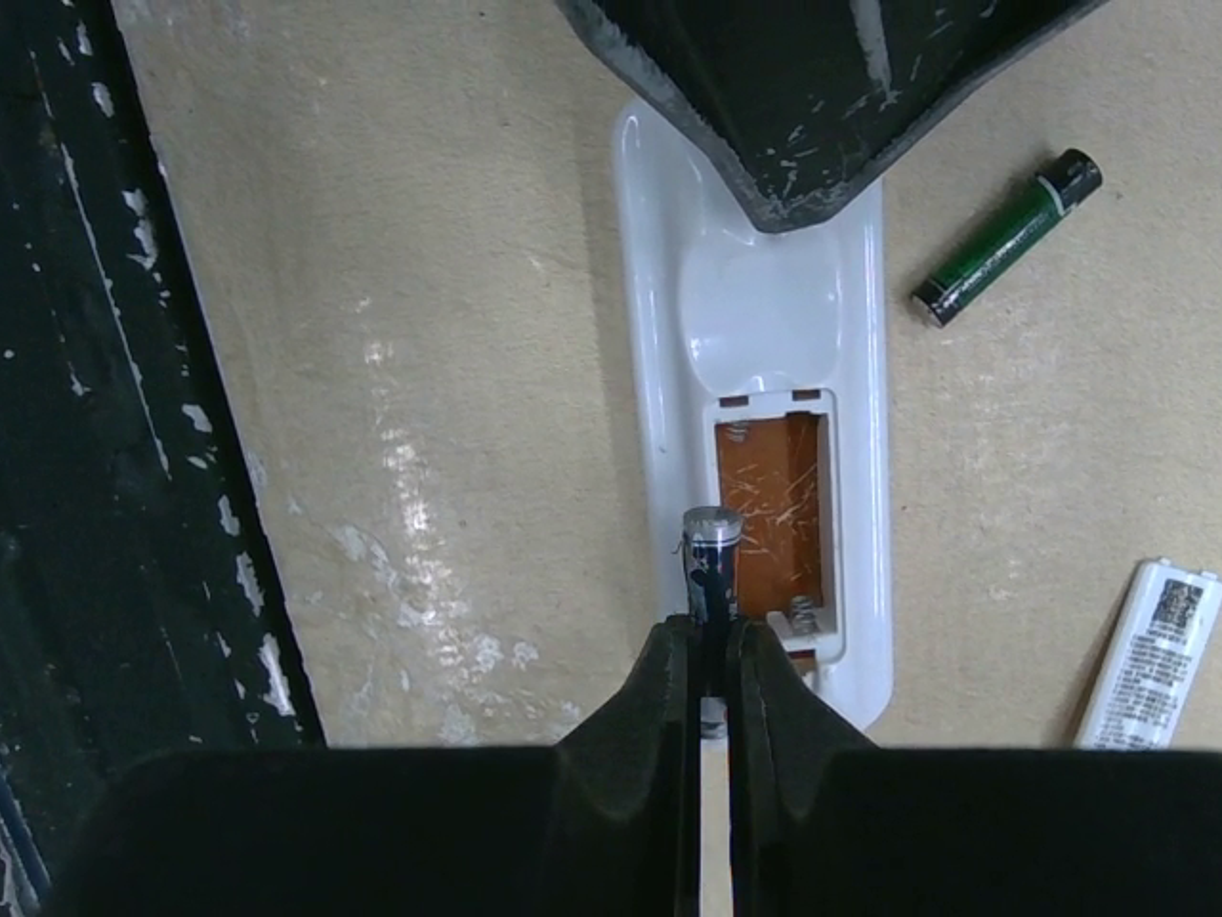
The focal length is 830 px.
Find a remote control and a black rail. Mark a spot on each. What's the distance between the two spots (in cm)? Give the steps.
Remote control: pixel (757, 304), depth ≈ 14.8 cm
Black rail: pixel (18, 476), depth ≈ 15.8 cm
Offset across the image ≈ 14.5 cm
Depth offset = 15.8 - 14.8 = 1.0 cm
Distance = √(offset across the image² + depth offset²) = √(14.5² + 1.0²) = 14.5 cm
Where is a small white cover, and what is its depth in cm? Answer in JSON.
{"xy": [1150, 656], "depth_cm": 19.8}
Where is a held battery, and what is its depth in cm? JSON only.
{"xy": [709, 545], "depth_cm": 13.7}
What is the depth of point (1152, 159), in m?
0.171
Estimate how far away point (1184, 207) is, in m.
0.174
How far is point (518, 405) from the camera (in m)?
0.169
